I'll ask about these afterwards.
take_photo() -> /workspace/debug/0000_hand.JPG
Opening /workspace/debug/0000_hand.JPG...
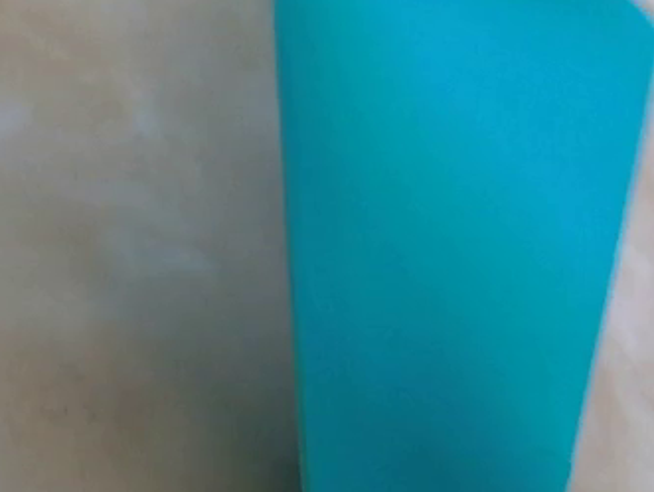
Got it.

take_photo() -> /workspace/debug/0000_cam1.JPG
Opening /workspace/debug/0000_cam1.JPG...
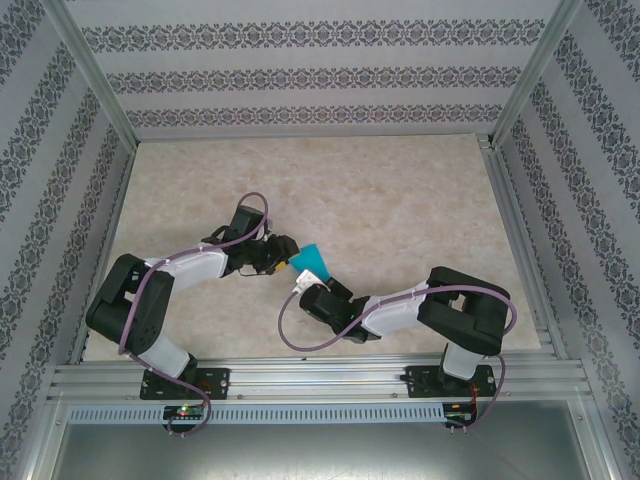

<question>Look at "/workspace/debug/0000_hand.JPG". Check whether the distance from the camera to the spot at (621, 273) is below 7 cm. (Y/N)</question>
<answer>N.</answer>
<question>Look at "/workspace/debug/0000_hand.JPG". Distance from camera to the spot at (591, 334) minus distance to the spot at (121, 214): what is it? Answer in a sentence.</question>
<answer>Relative to the spot at (121, 214), the spot at (591, 334) is further back by 3.2 cm.</answer>
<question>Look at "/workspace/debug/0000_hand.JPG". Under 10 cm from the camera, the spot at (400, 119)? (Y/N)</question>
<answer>N.</answer>
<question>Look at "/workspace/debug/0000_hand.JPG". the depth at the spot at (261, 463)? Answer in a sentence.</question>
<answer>Relative to the camera, the spot at (261, 463) sits at a depth of 10.4 cm.</answer>
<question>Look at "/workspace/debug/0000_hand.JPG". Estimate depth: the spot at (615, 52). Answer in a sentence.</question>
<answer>The distance from the camera to the spot at (615, 52) comes out to 16.4 cm.</answer>
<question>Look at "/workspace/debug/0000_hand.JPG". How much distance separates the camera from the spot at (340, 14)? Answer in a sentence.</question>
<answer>The spot at (340, 14) has a depth from the camera of 13.2 cm.</answer>
